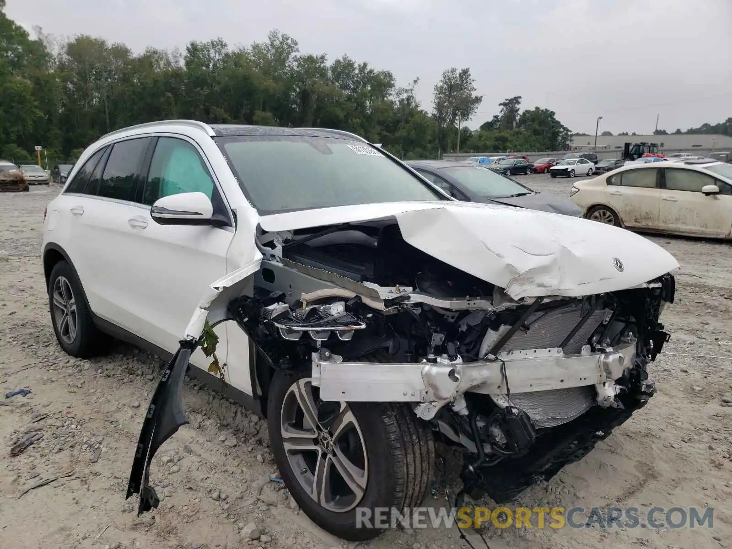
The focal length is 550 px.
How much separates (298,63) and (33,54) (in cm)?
3073

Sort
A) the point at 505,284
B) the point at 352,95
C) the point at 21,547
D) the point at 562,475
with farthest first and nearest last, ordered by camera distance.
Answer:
the point at 352,95
the point at 562,475
the point at 21,547
the point at 505,284

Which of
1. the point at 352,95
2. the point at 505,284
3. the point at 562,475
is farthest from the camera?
the point at 352,95

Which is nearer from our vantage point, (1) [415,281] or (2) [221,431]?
(1) [415,281]

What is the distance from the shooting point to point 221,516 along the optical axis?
265 centimetres

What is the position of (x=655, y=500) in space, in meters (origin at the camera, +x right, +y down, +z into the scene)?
(1.46, 1.14, 2.76)

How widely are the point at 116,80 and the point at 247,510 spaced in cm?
7108

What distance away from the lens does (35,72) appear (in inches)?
2306

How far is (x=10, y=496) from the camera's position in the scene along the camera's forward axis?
2805 mm

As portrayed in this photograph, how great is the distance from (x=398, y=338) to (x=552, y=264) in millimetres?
663

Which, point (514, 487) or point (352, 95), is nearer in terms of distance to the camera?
point (514, 487)

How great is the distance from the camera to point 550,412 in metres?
2.37

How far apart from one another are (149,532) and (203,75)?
219 feet

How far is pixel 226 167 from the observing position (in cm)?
300

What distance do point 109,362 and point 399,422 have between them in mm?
3257

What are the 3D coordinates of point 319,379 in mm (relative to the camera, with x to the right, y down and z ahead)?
(-184, 415, 2154)

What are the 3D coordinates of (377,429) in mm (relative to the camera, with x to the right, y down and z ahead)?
(44, 604, 2135)

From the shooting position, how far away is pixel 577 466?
3.05m

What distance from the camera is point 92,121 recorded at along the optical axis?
62.0 metres

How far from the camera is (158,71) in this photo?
202ft

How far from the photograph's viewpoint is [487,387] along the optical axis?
2.09m

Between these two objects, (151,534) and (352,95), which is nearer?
(151,534)

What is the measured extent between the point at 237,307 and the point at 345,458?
82cm
